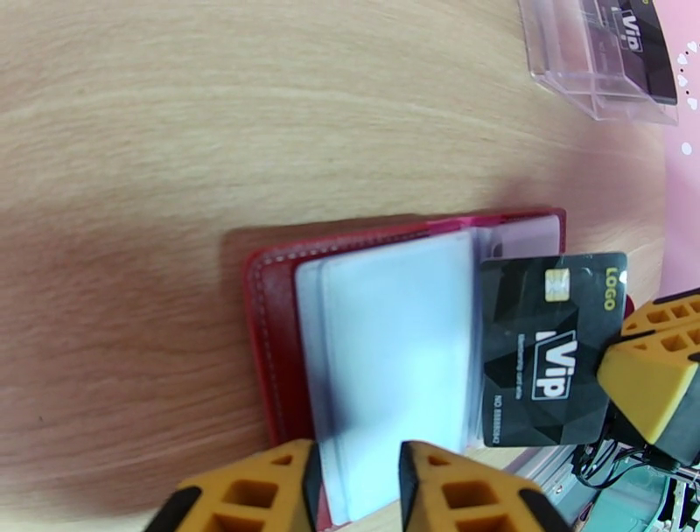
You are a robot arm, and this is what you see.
> Filling the blank in 'the black credit card seen at [542, 349] is to the ___ of the grey sleeves seen at [394, 349]', which word makes it false, right or left?
Options: left | right
left
> In the camera image, which one lacks the other on its left side: the black credit card seen at [542, 349] or the grey sleeves seen at [394, 349]?
Options: the black credit card | the grey sleeves
the grey sleeves
